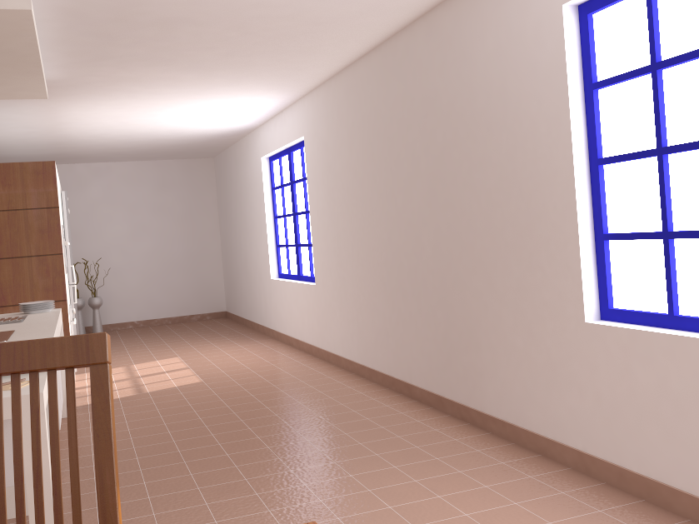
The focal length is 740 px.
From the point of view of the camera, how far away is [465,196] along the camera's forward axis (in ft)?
14.0

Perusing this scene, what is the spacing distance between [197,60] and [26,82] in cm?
116

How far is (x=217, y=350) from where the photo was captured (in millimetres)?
8158

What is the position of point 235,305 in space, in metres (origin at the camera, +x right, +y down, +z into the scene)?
(-1.68, 0.63, 10.83)

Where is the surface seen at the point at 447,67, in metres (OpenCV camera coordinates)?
(0.58, -1.15, 4.33)

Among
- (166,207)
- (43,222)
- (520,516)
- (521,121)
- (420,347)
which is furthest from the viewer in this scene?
(166,207)

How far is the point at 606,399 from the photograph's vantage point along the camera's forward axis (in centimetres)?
328

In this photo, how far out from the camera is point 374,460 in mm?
3885

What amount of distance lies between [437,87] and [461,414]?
1.99 meters

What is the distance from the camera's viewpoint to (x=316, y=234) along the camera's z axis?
6.95m

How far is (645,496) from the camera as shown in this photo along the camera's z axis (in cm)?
310

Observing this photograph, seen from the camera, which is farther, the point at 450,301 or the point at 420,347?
the point at 420,347

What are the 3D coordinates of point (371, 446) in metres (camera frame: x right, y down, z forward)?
(0.12, 1.03, 4.13)

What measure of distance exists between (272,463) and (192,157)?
7.97m

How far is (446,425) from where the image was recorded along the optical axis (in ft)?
14.6

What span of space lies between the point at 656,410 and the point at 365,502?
1287mm

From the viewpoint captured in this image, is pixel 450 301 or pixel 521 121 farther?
pixel 450 301

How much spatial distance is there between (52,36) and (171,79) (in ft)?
4.80

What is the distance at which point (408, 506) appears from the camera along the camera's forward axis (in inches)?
126

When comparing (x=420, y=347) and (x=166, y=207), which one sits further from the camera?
(x=166, y=207)

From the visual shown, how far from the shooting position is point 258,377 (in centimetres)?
639

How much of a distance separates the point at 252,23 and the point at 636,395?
9.76ft

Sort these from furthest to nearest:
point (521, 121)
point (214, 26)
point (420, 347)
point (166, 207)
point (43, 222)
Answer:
1. point (166, 207)
2. point (43, 222)
3. point (420, 347)
4. point (214, 26)
5. point (521, 121)
